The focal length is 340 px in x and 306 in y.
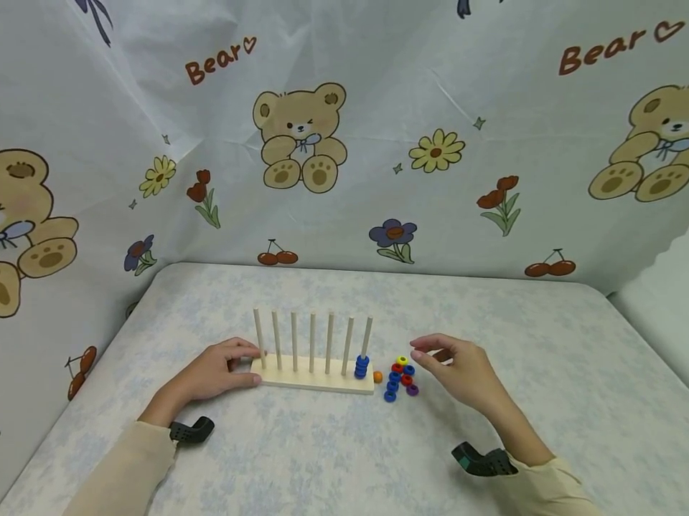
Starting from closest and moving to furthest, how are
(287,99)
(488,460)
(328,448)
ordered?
(488,460), (328,448), (287,99)

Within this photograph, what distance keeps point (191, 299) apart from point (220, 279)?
0.087m

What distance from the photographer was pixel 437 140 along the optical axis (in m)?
0.592

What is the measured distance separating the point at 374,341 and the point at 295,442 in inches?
9.44

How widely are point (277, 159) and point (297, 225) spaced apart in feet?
0.564

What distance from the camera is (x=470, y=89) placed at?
541mm

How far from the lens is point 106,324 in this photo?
584 millimetres

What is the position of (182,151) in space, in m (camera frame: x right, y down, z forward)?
(-0.294, -0.216, 0.576)

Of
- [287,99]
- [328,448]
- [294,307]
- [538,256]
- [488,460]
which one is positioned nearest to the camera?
[488,460]

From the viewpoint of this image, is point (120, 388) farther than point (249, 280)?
No

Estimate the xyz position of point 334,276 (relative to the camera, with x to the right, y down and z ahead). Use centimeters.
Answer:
(-2.6, 4.8, 79.3)

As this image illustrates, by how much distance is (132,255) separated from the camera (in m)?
0.627

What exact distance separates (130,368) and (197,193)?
1.331 ft

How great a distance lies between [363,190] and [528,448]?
49.7cm

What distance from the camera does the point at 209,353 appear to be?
0.532 metres

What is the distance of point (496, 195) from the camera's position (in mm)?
694

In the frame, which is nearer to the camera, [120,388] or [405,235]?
[120,388]

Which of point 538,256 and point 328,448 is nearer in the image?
point 328,448

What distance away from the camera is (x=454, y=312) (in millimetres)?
729

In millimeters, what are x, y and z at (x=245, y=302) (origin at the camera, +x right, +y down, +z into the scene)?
(-216, 109, 710)

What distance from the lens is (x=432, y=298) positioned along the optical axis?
75.8 cm

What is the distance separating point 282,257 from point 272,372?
0.320 metres

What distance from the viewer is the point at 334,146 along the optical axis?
2.062ft
